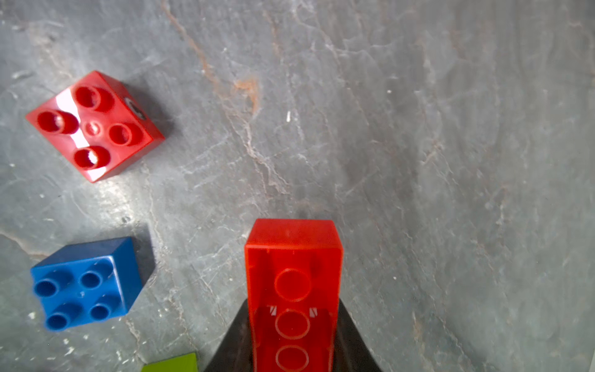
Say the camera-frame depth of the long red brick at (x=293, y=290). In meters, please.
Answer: 0.068 m.
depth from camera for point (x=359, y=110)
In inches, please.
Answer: 5.4 in.
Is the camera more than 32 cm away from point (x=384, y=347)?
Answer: No.
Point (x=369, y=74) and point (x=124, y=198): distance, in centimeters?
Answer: 15.9 cm.
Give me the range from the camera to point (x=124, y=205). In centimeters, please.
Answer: 11.2 cm.
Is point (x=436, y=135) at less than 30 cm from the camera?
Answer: Yes.
